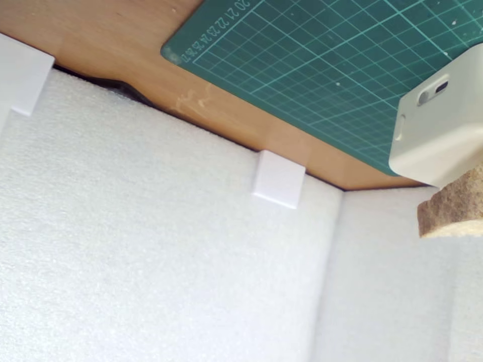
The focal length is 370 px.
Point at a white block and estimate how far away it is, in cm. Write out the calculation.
Position in the image: (279, 172)
Edge pixels: (270, 201), (285, 158)
Size in the image = √((285 - 270)² + (201 - 158)²) = 46 px
Actual size ≈ 6.7 cm
Distance = focal length × actual size / size in the image = 370 × 6.7 / 46 = 53.9 cm
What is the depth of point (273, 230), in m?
0.55
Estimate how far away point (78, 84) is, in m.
0.41
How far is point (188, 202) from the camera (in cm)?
47.5
